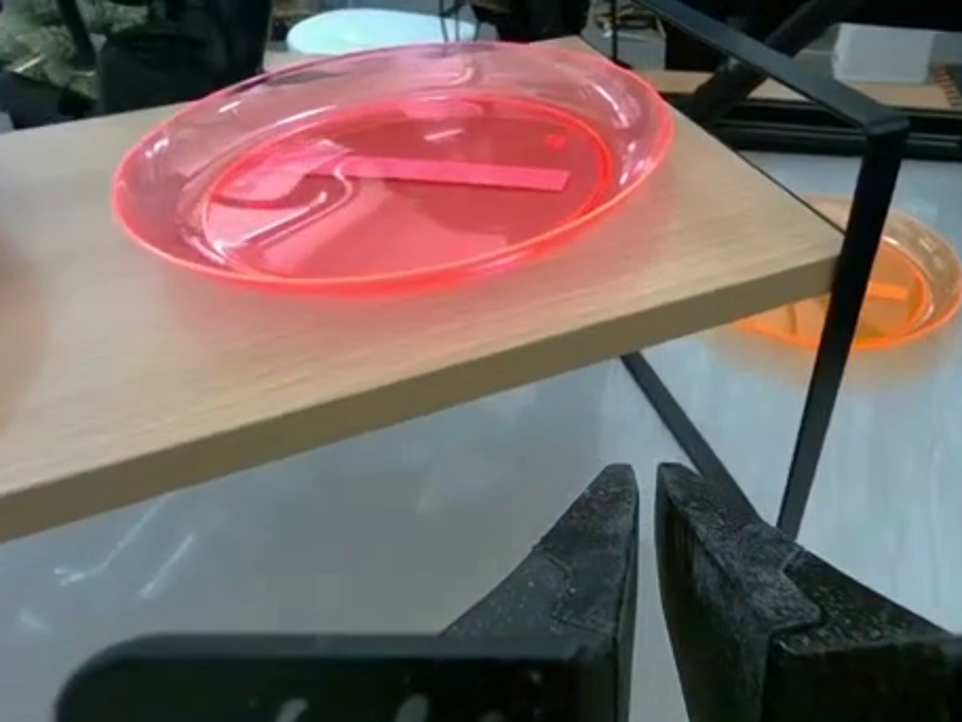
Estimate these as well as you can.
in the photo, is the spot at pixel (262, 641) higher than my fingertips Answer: no
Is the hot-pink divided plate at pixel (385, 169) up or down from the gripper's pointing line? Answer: up
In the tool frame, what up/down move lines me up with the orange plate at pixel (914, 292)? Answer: 2.8 cm down
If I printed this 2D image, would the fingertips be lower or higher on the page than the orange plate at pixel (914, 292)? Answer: lower
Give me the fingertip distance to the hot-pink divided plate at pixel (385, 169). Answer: about 15.3 cm
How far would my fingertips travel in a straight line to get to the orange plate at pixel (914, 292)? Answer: about 34.3 cm
